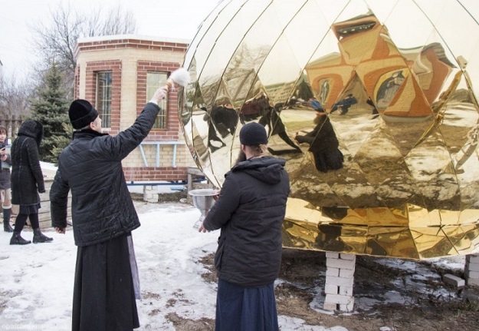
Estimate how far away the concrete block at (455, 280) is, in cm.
532.0
